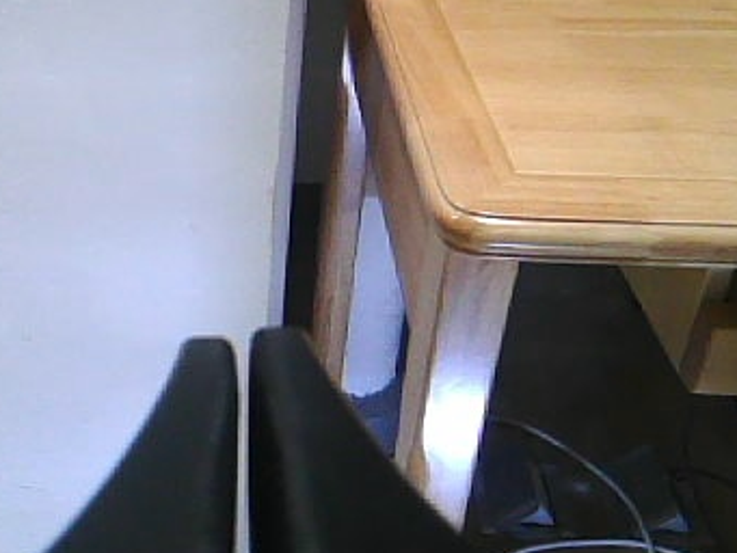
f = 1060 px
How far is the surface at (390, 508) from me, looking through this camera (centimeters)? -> Around 8.6 centimeters
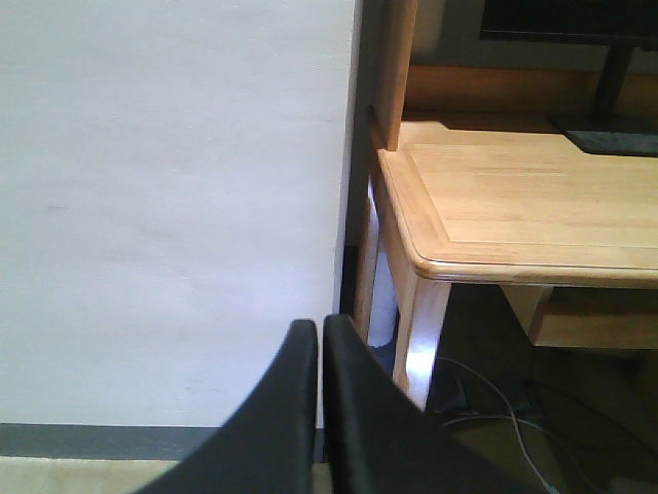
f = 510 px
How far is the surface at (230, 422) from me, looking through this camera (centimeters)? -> Around 7.6 centimeters
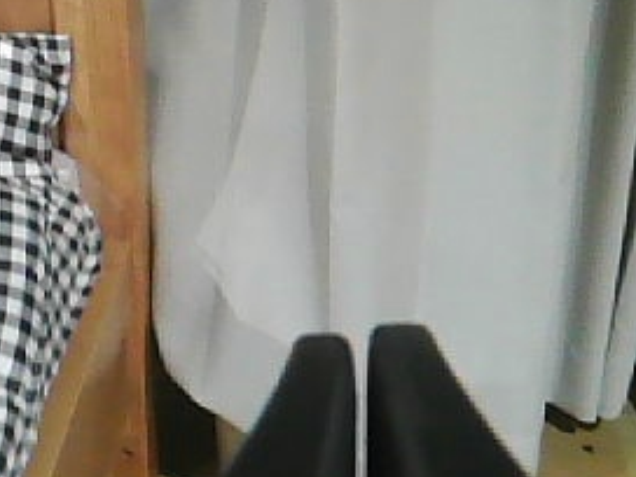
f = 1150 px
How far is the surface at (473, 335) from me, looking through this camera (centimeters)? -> Around 115.8 centimeters
